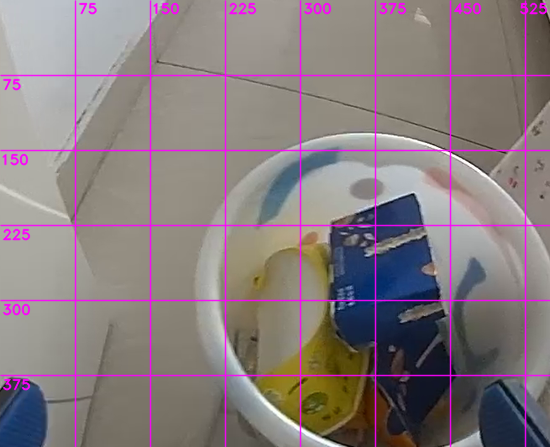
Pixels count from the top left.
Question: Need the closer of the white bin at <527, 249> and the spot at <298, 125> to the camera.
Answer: white bin at <527, 249>

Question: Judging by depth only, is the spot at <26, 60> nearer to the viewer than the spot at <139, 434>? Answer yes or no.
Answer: Yes

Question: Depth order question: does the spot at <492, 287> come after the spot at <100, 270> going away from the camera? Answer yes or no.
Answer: No

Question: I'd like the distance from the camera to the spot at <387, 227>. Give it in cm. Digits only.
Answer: 29.5

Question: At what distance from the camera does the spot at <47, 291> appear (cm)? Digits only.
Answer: 32.5

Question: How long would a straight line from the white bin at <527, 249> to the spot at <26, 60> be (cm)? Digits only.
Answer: 41.8

